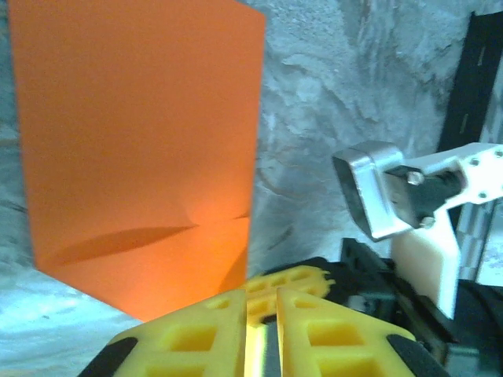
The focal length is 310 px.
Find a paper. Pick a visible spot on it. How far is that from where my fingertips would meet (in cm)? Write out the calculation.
Where the fingertips would meet: at (259, 304), depth ~ 9.3 cm
Paper: at (142, 141), depth ~ 12.3 cm
Forward = object depth - fingertip depth = 12.3 - 9.3 = 3.0 cm
Right of the fingertips ~ -4.6 cm
Down from the fingertips ~ -5.4 cm
Distance = sqrt(forward**2 + right**2 + down**2) = sqrt(3.0**2 + (-4.6)**2 + (-5.4)**2) = 7.7 cm
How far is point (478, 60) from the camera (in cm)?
34.8
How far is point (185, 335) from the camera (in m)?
0.072
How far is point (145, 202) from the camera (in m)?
0.128
